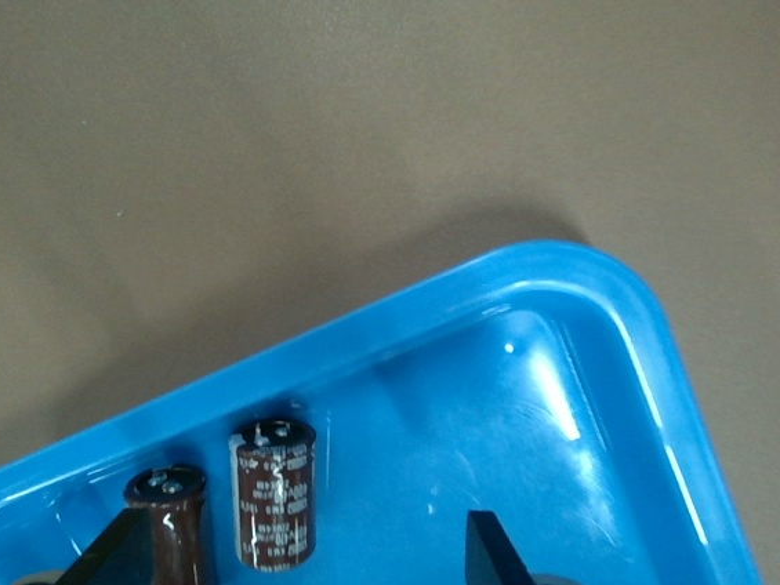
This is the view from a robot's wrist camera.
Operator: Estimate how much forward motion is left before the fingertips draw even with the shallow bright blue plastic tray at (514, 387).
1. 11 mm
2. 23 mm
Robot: 2.
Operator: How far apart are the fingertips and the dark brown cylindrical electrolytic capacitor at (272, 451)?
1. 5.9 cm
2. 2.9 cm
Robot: 2.
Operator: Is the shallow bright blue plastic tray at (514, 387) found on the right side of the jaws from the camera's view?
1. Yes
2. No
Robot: 1.
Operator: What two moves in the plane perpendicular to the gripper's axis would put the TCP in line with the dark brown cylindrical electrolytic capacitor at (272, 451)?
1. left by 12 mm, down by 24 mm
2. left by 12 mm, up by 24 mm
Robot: 2.
